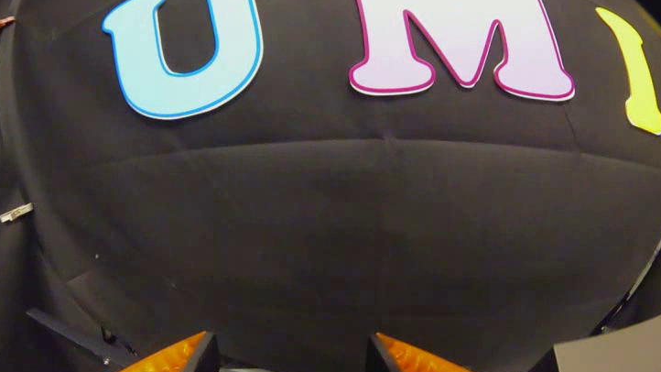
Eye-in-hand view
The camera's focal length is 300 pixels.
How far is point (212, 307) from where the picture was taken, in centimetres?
58.6 centimetres.
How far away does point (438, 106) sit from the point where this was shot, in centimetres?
38.0 centimetres.
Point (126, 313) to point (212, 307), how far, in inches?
15.4 inches.
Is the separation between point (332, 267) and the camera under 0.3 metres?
No.
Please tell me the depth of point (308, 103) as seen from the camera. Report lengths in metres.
0.405 metres.
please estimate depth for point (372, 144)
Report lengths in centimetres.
41.3 centimetres.
